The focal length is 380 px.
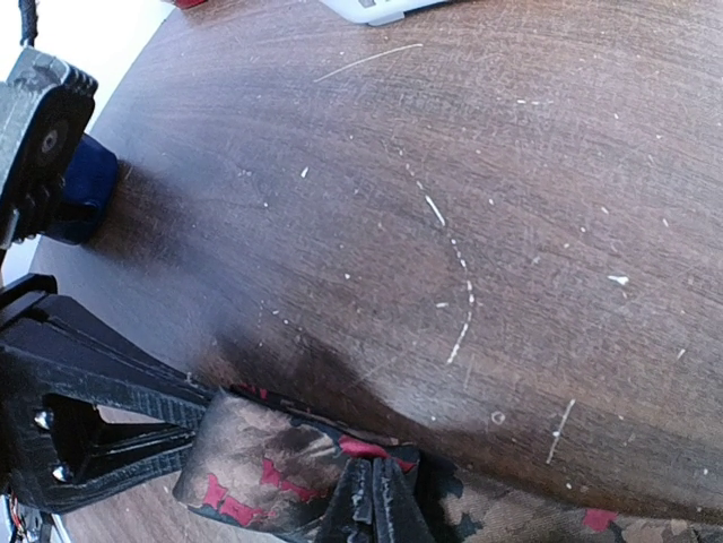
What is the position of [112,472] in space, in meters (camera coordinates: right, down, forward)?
(-0.082, 0.065, 0.092)

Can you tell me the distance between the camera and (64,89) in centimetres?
7.2

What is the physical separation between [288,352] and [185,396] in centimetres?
4.0

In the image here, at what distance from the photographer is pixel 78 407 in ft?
0.32

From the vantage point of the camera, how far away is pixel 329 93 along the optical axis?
0.16 m

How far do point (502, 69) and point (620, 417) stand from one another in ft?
0.41

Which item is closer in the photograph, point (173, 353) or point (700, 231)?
point (700, 231)

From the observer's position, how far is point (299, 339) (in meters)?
0.13

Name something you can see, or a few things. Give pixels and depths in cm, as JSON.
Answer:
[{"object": "small dark blue mug", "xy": [85, 186], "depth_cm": 21.4}]

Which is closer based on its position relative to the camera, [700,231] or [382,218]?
[700,231]

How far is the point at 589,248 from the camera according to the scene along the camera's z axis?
0.317ft

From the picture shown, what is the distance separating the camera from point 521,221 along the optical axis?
108 millimetres

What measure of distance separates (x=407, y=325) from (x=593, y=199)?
2.70 inches

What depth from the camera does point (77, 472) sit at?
88 millimetres

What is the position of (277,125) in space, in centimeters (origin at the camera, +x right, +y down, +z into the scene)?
(-4.3, -6.9, 17.2)

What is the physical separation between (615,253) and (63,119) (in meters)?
0.16

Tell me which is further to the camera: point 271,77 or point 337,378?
point 271,77

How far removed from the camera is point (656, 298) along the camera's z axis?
84 mm
